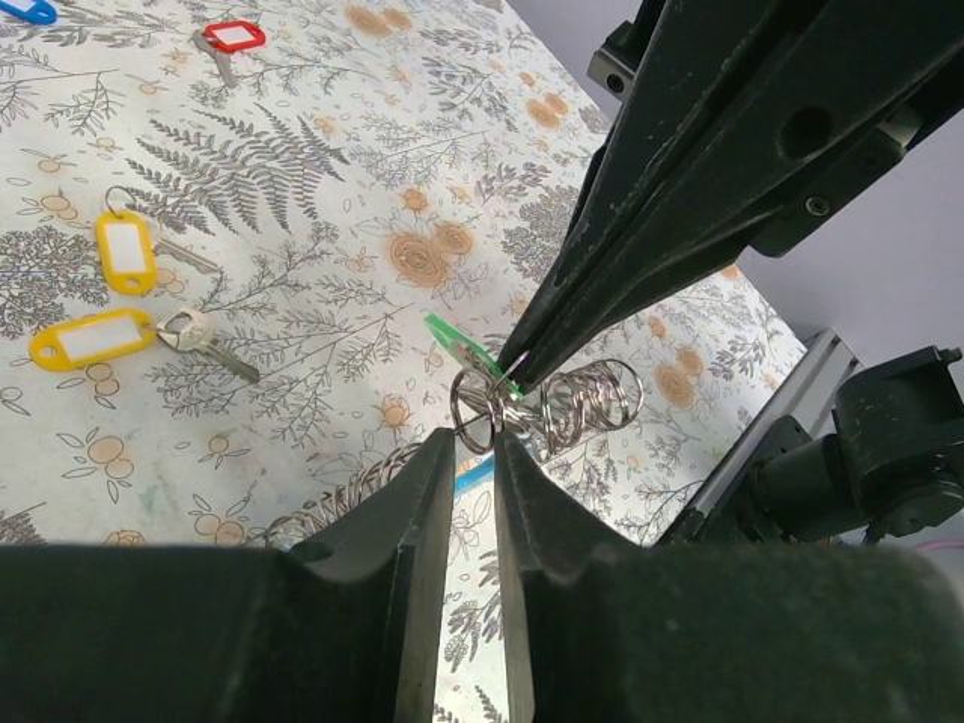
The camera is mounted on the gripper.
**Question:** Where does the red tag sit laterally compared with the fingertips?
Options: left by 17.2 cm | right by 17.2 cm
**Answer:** left by 17.2 cm

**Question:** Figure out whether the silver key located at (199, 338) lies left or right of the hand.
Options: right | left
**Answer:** left

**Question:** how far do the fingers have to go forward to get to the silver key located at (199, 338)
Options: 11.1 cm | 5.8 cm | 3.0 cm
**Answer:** 11.1 cm

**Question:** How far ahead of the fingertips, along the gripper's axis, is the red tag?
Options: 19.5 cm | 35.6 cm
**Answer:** 35.6 cm

